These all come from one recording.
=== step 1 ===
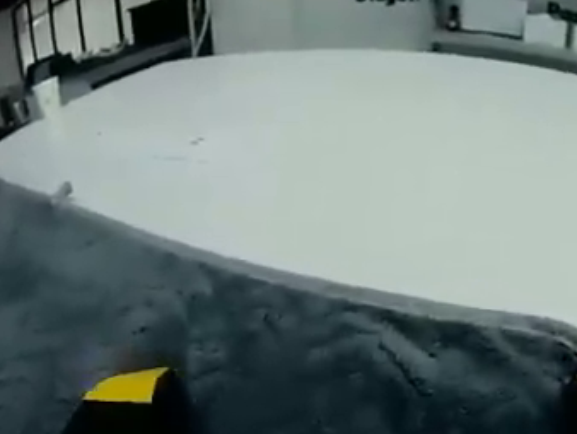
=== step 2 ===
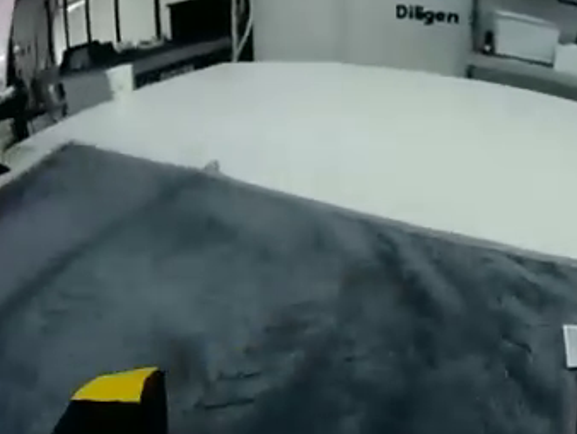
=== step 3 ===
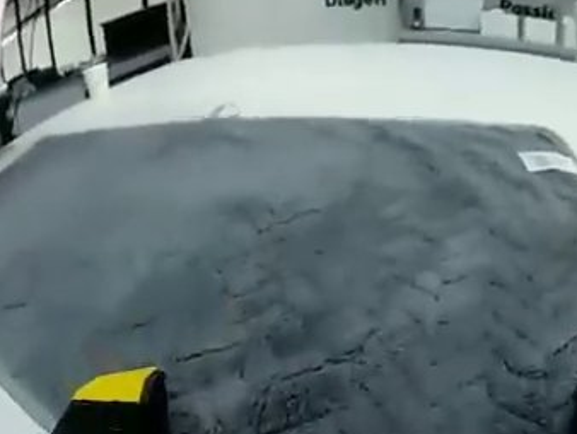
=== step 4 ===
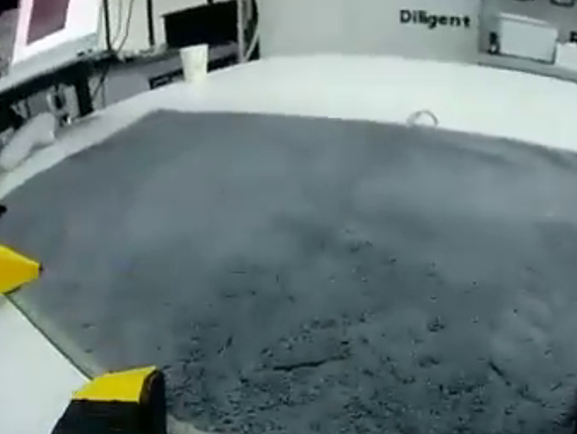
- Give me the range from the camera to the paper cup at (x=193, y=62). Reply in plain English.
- The depth is 0.799 m.
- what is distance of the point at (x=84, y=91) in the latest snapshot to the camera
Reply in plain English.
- 0.662 m or so.
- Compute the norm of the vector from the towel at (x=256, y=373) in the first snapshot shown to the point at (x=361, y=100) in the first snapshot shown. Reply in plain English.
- Roughly 0.362 m in a straight line.
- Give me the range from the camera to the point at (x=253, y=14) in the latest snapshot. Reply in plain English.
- 2.486 m from the camera.
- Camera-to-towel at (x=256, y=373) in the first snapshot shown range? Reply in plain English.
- Maybe 0.128 m.
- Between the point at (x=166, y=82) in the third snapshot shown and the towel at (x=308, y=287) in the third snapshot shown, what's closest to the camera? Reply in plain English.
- The towel at (x=308, y=287) in the third snapshot shown, it seems.
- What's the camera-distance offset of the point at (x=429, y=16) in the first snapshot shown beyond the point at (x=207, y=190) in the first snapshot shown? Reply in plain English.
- Depth difference is 1.701 m.
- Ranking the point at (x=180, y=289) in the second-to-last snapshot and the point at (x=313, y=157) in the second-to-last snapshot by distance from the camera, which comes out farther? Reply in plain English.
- The point at (x=313, y=157) in the second-to-last snapshot is the more distant one.
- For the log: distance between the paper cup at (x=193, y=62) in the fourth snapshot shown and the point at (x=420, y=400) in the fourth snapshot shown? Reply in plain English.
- Estimated: 0.865 m.
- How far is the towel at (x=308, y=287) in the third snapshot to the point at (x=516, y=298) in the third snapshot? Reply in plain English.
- That's roughly 0.095 m.
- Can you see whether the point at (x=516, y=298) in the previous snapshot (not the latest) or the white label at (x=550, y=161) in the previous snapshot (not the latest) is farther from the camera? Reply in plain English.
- The white label at (x=550, y=161) in the previous snapshot (not the latest), by depth.
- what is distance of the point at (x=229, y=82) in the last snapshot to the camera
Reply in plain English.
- 0.732 m.
